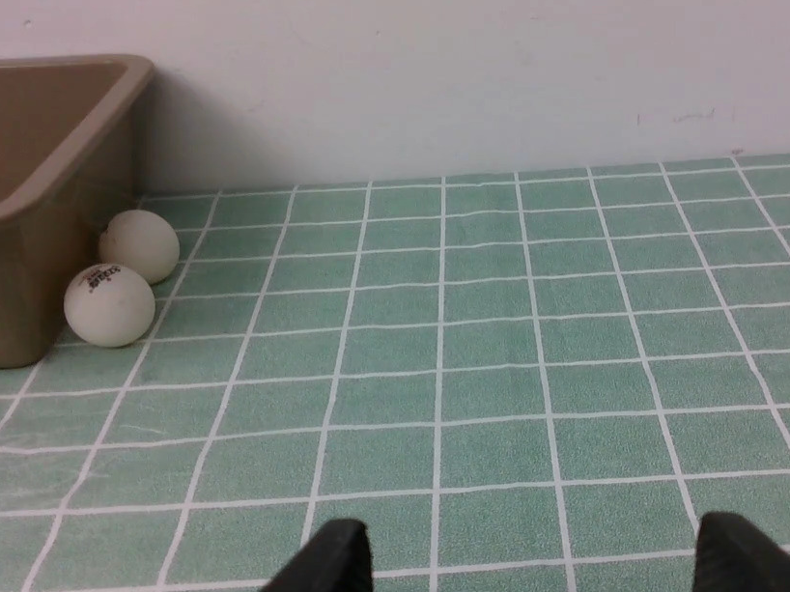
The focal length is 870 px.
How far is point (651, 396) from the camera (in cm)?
38.2
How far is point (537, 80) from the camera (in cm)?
55.0
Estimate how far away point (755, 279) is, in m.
0.458
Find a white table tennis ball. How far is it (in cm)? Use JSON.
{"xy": [108, 297], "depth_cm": 40.9}
